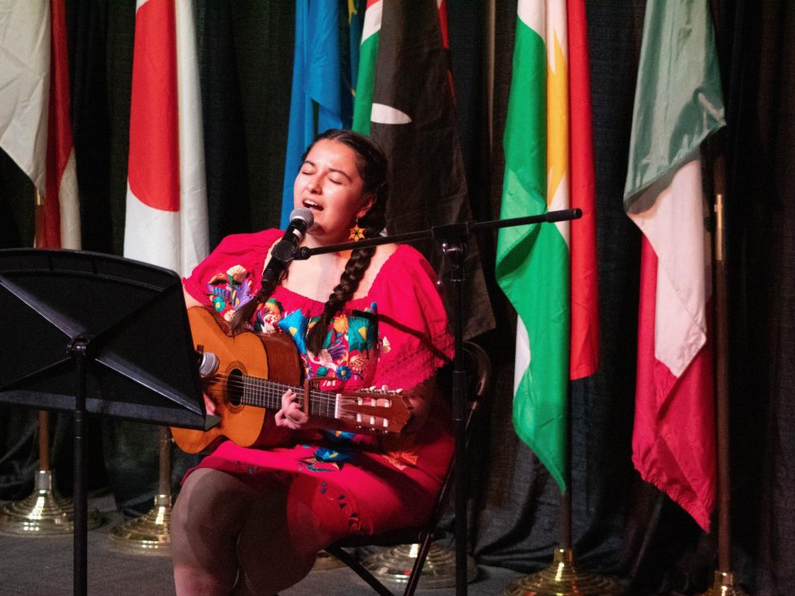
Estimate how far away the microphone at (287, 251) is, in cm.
492.2
